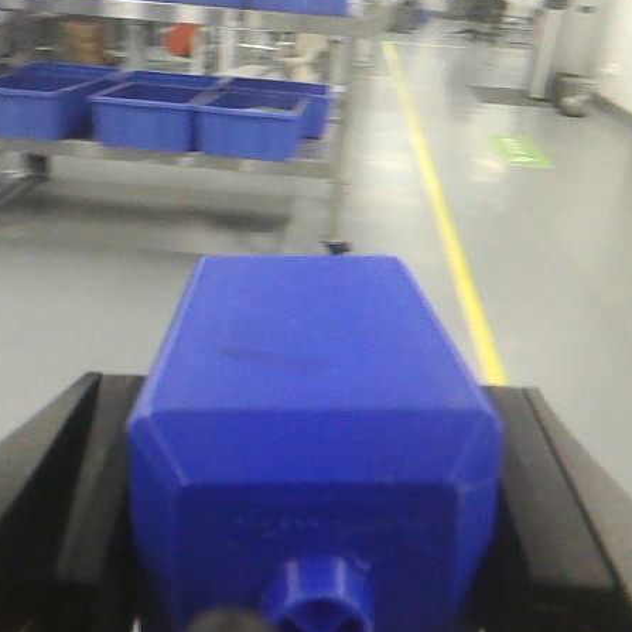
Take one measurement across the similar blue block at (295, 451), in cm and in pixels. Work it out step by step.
Physical span ≈ 4.2 cm
Opposite edges: (130, 451), (499, 451)
Apparent span = 499 − 130 = 369 px
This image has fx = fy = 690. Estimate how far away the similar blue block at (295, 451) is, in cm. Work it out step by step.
Depth = focal length × physical span ÷ apparent span = 690 × 4.2 ÷ 369 = 7.9 cm
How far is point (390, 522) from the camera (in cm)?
7.7
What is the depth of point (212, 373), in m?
0.09
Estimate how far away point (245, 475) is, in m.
0.07
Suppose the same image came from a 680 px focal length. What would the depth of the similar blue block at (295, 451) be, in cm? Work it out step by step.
Depth = focal length × physical span ÷ apparent span = 680 × 4.2 ÷ 369 = 7.7 cm
